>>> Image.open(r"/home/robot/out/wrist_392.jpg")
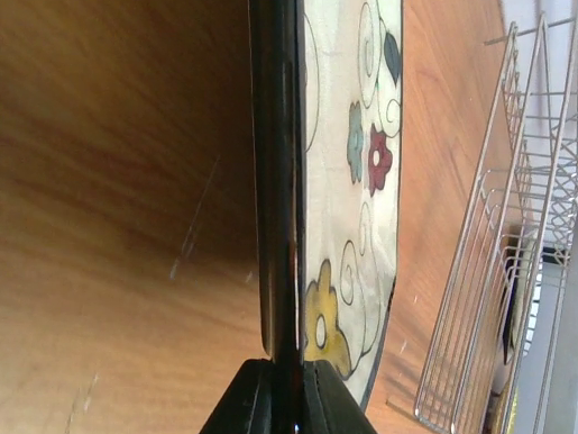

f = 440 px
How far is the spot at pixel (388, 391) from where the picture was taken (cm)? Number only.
32.5
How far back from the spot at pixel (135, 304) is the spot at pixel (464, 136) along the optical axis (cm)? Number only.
27.5
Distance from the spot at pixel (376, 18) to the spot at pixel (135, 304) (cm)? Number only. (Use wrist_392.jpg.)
18.4
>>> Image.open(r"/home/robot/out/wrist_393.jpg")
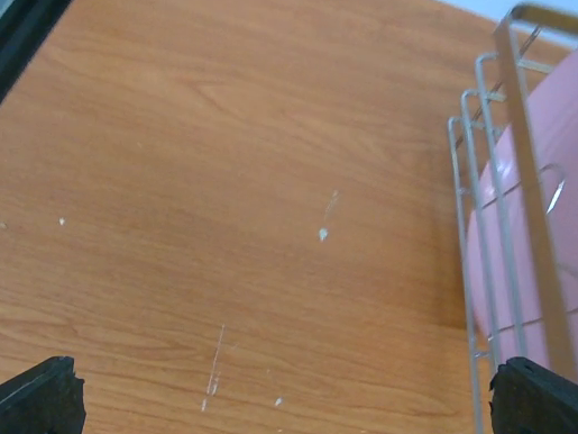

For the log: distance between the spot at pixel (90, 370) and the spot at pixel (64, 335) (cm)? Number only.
2.3
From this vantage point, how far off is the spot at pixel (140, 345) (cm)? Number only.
23.4
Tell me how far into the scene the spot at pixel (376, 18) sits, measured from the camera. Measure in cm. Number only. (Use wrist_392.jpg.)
22.8
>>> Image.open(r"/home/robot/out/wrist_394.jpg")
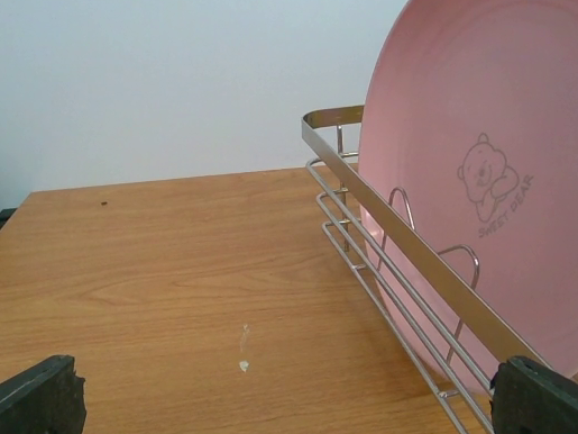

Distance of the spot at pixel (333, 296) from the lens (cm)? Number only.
31.5
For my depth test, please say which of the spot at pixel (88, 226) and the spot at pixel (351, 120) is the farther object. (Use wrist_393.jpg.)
spot at pixel (351, 120)
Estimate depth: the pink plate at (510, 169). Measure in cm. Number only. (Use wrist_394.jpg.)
20.6
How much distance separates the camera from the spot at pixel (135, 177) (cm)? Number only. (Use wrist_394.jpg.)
49.2
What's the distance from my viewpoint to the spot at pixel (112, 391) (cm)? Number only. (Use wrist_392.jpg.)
13.3
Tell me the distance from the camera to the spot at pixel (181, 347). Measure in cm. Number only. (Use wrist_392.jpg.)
15.4
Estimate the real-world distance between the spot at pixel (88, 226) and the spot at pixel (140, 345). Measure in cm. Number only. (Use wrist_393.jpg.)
7.8
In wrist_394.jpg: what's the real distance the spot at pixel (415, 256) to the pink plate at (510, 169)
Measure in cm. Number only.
7.1
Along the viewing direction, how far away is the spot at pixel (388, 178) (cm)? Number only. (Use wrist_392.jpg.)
25.6
